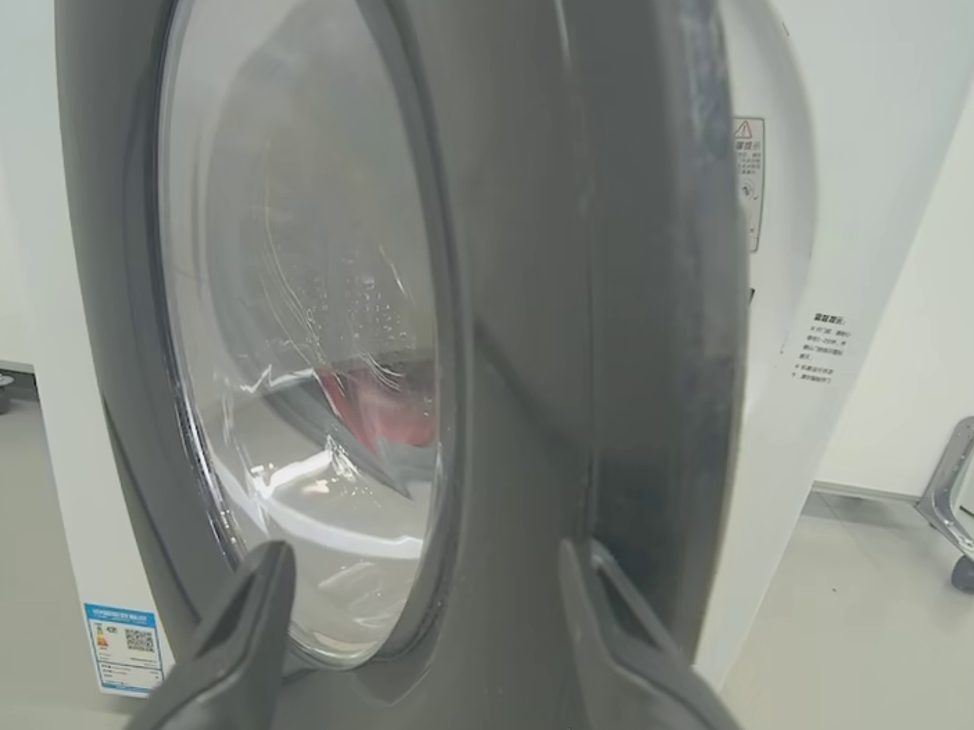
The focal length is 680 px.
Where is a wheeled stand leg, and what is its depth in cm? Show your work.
Pixel: (971, 573)
Opposite edges: (946, 446), (964, 591)
Size in the image = √((964 - 946)² + (591 - 446)²) = 146 px
Physical size ≈ 22.2 cm
Depth = focal length · physical size / size in the image = 680 · 22.2 / 146 = 103.4 cm
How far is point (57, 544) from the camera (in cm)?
81.7
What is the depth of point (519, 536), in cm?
13.6
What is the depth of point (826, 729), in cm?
70.3
